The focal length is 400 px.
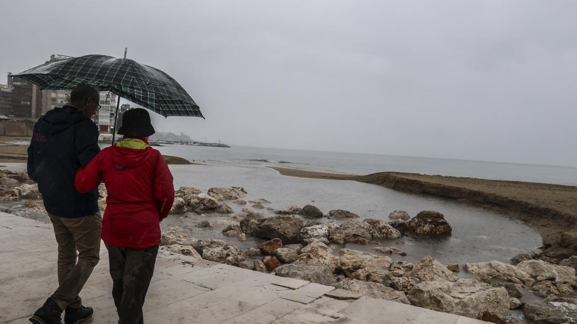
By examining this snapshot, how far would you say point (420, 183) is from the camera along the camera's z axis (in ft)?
88.6

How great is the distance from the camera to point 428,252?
11001mm

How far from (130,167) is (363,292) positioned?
387 centimetres

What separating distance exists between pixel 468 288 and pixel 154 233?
5327 mm

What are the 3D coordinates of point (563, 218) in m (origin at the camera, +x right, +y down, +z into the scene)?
(10.82, 2.25, 15.44)

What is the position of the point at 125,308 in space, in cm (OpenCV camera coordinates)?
(-116, 105, 285)

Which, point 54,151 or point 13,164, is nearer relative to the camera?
point 54,151

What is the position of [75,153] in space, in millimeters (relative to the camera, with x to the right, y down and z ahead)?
(-1617, -64, 3061)

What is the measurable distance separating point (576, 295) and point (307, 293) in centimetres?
608

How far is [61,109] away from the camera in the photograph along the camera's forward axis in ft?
10.2

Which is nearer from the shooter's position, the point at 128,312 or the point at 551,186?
the point at 128,312

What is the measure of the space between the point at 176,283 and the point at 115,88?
2319mm

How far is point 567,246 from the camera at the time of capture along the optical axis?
11160 mm

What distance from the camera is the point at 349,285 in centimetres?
563

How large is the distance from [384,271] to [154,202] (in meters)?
5.60

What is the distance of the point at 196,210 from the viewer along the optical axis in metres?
14.7

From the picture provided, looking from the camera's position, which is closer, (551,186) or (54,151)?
(54,151)

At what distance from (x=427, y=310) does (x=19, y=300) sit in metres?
4.14

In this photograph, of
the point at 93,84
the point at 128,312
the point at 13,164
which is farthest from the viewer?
the point at 13,164

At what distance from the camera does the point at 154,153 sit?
283 centimetres

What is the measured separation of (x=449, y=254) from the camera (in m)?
11.0

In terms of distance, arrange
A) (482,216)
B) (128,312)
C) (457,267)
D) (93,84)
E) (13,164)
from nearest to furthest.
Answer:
(128,312), (93,84), (457,267), (482,216), (13,164)

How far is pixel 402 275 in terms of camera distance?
747cm
